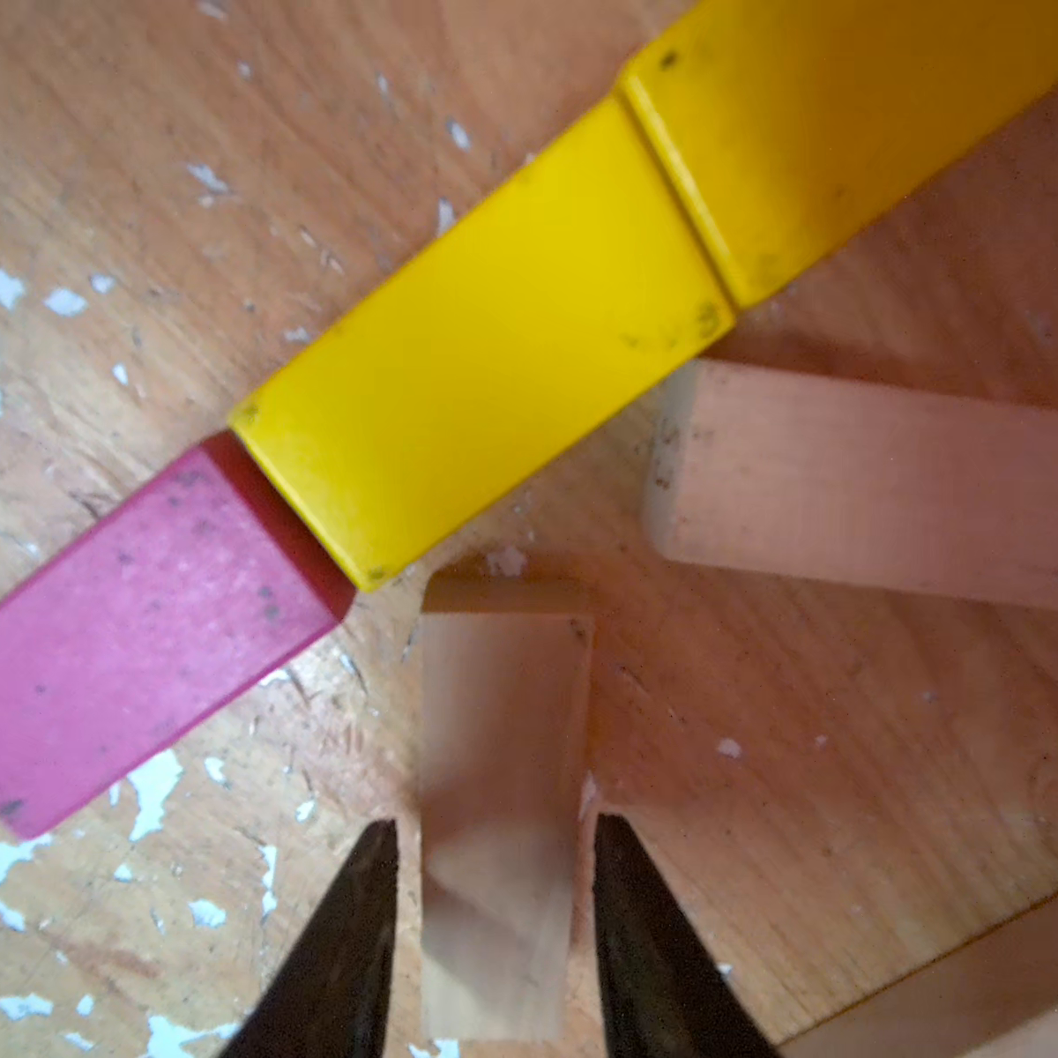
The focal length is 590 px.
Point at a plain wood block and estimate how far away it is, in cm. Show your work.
Pixel: (502, 778)
Edges: (416, 802), (582, 807)
Size in pixels = sqrt((582 - 416)**2 + (807 - 802)**2) = 166 px
Real size ~ 2.4 cm
Depth = focal length * real size / size in pixels = 590 * 2.4 / 166 = 8.5 cm
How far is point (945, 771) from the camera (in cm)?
10.4
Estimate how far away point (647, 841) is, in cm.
10.8
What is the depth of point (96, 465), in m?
0.089
